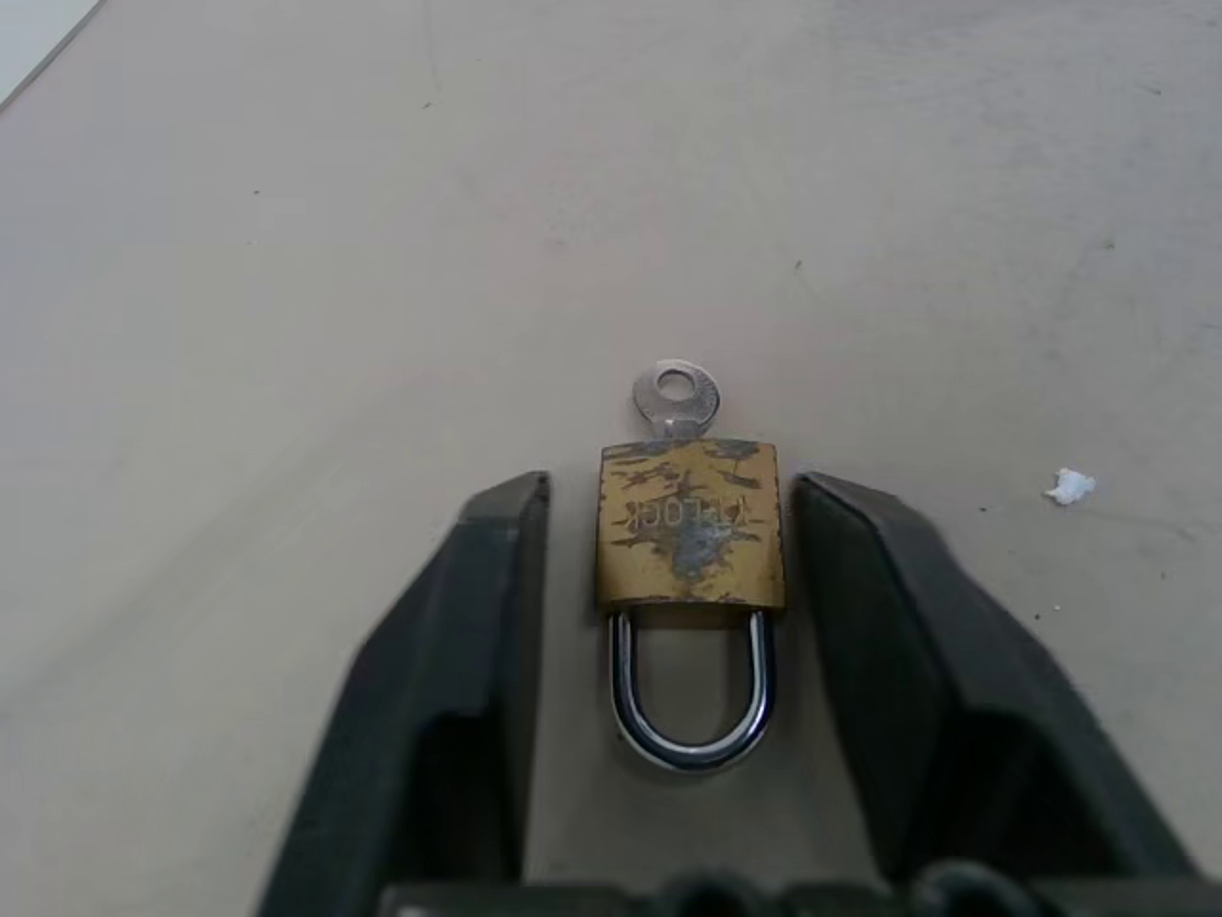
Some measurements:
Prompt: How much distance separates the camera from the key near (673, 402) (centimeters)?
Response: 10.8 centimeters

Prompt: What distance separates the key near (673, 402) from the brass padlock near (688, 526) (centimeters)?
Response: 2.0 centimeters

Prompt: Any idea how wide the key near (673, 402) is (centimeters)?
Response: 1.2 centimeters

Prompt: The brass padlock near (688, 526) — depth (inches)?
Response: 3.8 inches

